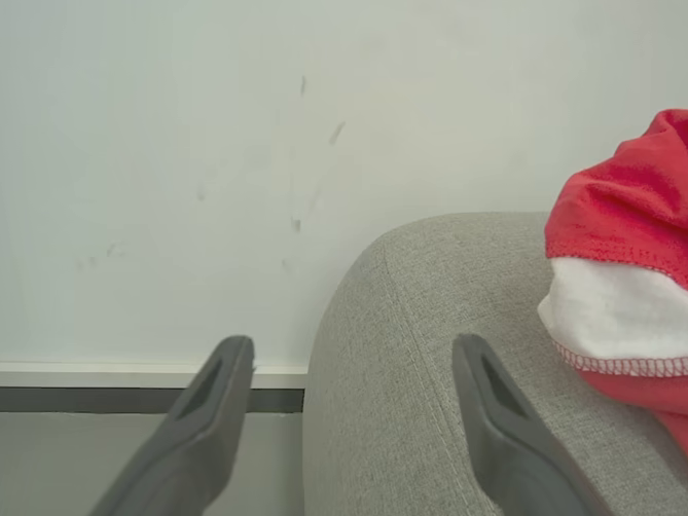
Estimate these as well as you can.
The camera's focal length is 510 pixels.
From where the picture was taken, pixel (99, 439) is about 21.5 in away.
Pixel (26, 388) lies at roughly 21.7 in from the camera.
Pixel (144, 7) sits 16.4 in from the camera.
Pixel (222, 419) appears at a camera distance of 3.4 in.
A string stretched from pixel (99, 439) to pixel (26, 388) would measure 3.8 in.
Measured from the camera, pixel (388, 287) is 11.5 in away.
